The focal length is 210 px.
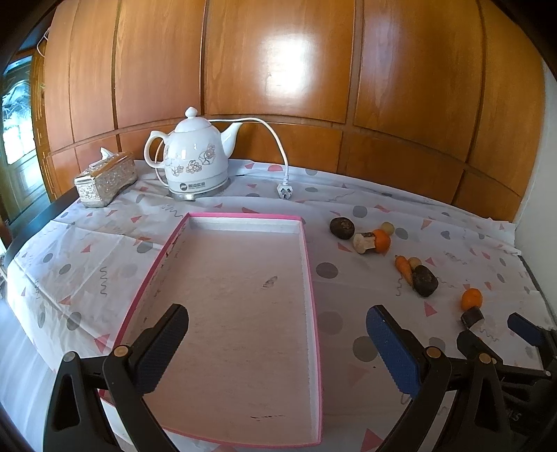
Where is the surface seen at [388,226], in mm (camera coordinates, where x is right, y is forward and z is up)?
(212, 366, 30)

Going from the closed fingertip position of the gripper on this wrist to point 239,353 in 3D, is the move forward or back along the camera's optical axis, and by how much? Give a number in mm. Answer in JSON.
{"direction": "forward", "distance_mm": 52}

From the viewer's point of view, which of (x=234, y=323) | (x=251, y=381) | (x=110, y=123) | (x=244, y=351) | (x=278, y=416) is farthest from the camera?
(x=110, y=123)

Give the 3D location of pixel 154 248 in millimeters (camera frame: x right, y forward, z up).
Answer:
(-193, 298, -10)

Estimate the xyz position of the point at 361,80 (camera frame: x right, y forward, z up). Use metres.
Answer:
(0.200, 0.365, 0.380)

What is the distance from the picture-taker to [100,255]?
27.5cm

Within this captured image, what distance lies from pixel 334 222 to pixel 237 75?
43.2cm

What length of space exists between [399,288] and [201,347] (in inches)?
10.37

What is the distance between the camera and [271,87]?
417mm

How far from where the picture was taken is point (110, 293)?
0.220 meters

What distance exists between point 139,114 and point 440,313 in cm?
88.2

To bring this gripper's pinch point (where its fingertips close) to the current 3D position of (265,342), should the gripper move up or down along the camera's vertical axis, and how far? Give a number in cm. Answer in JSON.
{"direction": "down", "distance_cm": 6.4}

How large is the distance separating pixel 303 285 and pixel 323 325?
5.8 centimetres

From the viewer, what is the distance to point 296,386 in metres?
0.160

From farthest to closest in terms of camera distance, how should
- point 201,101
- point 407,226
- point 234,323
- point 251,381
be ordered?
point 201,101
point 407,226
point 234,323
point 251,381

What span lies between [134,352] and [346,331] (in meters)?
0.206

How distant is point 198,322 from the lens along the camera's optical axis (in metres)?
0.206

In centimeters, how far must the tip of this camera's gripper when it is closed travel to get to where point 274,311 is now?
10.3

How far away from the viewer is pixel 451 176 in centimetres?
44.1

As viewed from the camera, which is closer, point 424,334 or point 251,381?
point 251,381

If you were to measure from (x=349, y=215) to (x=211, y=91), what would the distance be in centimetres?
46.6

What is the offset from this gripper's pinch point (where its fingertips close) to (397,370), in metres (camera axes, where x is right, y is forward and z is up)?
(0.049, -0.065, -0.017)

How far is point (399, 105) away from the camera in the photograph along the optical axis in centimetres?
37.7

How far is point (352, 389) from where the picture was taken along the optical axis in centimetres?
15.6

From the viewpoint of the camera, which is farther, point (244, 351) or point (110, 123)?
point (110, 123)

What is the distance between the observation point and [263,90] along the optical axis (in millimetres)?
425

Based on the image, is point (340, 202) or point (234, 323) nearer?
point (234, 323)
